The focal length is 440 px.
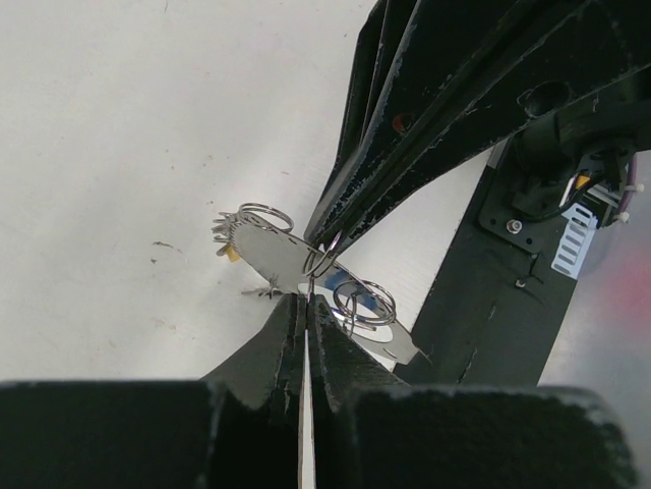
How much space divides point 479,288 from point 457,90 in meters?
0.343

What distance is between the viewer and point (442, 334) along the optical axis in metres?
0.406

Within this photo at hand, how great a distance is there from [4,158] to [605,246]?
22.37 inches

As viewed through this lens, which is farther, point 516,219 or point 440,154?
point 516,219

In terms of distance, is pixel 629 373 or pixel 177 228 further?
pixel 629 373

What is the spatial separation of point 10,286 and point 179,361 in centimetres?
15.4

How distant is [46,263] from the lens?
36.5 cm

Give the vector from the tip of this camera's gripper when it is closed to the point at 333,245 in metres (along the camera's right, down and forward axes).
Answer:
(0.009, -0.019, -0.004)

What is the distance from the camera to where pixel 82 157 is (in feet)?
1.252

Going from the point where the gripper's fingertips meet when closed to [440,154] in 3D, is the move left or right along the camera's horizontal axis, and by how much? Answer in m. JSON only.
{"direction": "right", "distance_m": 0.036}

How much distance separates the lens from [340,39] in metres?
0.435

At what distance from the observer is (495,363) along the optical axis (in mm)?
409

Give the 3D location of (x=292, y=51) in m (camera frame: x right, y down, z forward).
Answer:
(-0.032, -0.186, 0.425)

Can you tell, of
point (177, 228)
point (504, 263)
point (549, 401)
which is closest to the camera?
point (549, 401)

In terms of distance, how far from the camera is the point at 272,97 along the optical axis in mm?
415

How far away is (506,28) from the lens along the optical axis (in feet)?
0.300

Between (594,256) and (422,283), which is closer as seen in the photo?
(422,283)

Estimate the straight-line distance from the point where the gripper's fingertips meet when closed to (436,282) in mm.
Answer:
286

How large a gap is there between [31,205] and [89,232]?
2.16 inches

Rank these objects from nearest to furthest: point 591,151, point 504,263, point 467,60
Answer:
point 467,60, point 591,151, point 504,263

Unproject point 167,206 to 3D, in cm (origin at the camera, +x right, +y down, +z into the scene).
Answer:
(-14.0, -3.4, 38.6)

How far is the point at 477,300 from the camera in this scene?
41.5 cm

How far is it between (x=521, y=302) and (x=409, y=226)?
12.8cm

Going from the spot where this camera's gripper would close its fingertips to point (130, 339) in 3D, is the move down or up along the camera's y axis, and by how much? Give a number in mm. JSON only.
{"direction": "down", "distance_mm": 61}

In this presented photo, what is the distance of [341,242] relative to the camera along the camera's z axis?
14.4 cm

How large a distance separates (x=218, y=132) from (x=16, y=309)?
0.746 ft

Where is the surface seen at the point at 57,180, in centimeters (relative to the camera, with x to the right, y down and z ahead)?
(-23.4, -5.5, 37.6)
